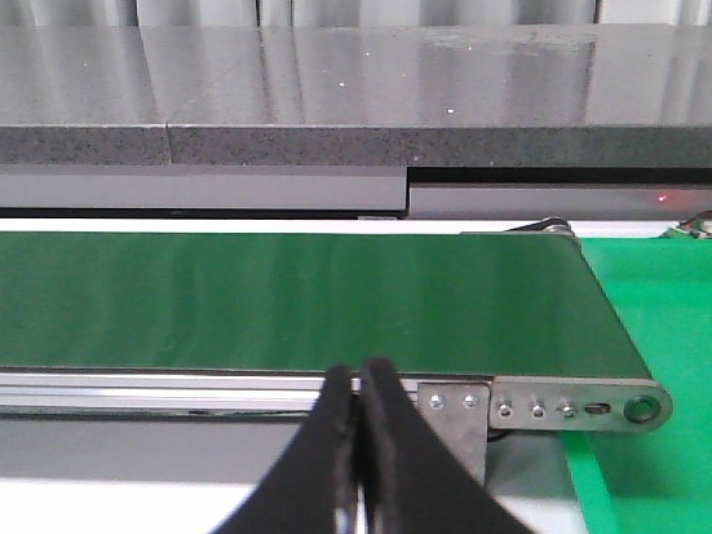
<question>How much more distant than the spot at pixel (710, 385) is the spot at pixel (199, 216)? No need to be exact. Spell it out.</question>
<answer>Twenty-four centimetres.</answer>
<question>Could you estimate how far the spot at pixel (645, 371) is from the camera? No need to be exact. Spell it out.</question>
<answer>Thirty centimetres.</answer>
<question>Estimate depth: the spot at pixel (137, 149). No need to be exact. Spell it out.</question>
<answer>Fifty-eight centimetres.</answer>
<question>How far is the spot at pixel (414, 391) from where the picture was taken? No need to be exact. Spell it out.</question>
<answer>Thirty centimetres.</answer>
